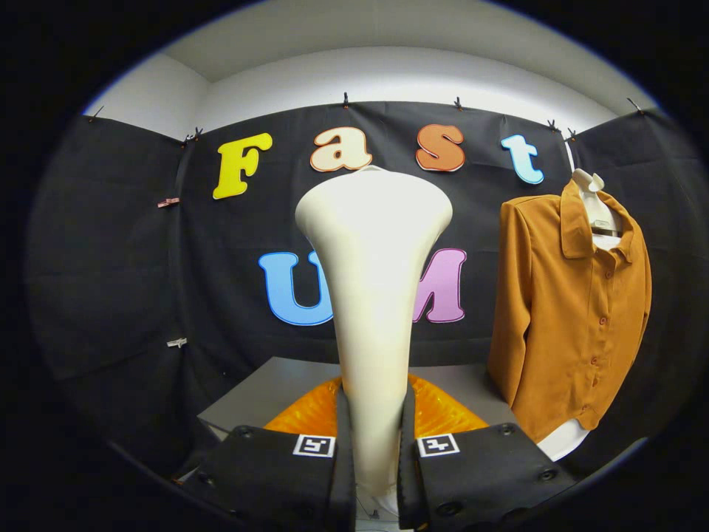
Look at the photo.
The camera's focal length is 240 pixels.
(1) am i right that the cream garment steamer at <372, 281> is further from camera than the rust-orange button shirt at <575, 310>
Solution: No
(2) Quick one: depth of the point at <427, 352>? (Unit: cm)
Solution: Roughly 86 centimeters from the viewpoint.
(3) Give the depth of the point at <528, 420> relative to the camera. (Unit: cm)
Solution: The camera is 26 centimeters from the point at <528, 420>.
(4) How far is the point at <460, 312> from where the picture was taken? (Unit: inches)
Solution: I'd say 34 inches.
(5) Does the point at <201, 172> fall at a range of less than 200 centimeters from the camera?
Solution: Yes
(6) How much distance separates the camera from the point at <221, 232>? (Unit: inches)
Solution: I'd say 35 inches.
